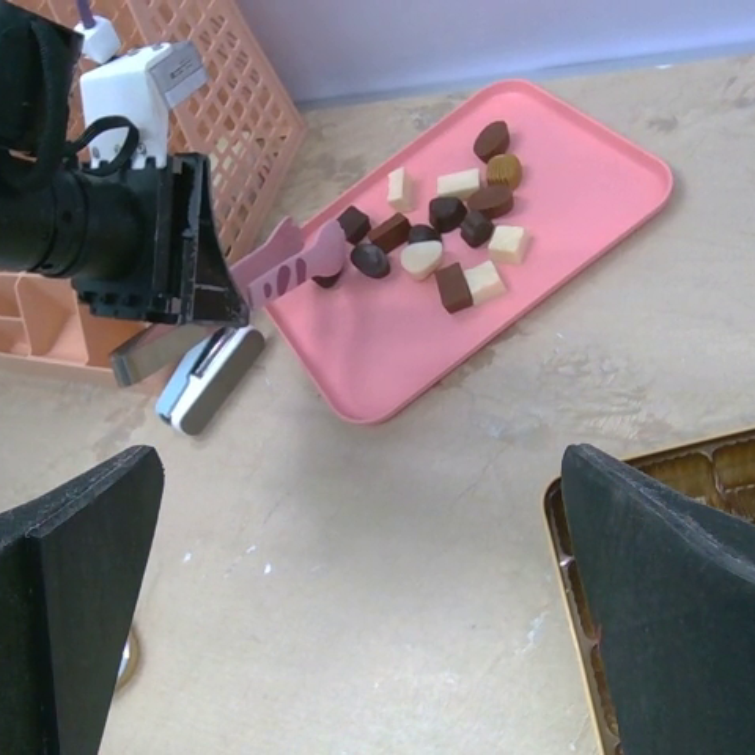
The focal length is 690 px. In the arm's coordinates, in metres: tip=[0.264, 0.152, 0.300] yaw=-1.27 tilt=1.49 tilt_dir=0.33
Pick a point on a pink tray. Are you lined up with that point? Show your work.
Pink tray: pixel (379, 342)
Spot straight below the gripper: (566, 684)
Gap right in the picture ≈ -0.100 m
Gap up in the picture ≈ 0.255 m
Picture right, in the arm's axes = (cos(yaw), sin(yaw)) = (cos(-1.27), sin(-1.27)) = (0.296, -0.955)
Picture up, in the arm's axes = (-sin(yaw), cos(yaw)) = (0.955, 0.296)
Move = gap right × picture right + gap up × picture up = -0.100 × (0.296, -0.955) + 0.255 × (0.955, 0.296) = (0.214, 0.171) m
Goal = tip + move = (0.264, 0.152) + (0.214, 0.171) = (0.478, 0.323) m
Distance to move = √(0.214² + 0.171²) = 0.274 m
Lined up (within 0.02 m)? 0.274 ≥ 0.02, so no
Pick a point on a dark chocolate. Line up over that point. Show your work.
Dark chocolate: pixel (444, 208)
Spot straight below the gripper: (566, 684)
Gap right in the picture ≈ -0.034 m
Gap up in the picture ≈ 0.357 m
Picture right, in the arm's axes = (cos(yaw), sin(yaw)) = (cos(-1.27), sin(-1.27)) = (0.296, -0.955)
Picture up, in the arm's axes = (-sin(yaw), cos(yaw)) = (0.955, 0.296)
Move = gap right × picture right + gap up × picture up = -0.034 × (0.296, -0.955) + 0.357 × (0.955, 0.296) = (0.331, 0.138) m
Goal = tip + move = (0.264, 0.152) + (0.331, 0.138) = (0.595, 0.290) m
Distance to move = √(0.331² + 0.138²) = 0.359 m
Lined up before moving (within 0.02 m)? 0.359 ≥ 0.02, so no
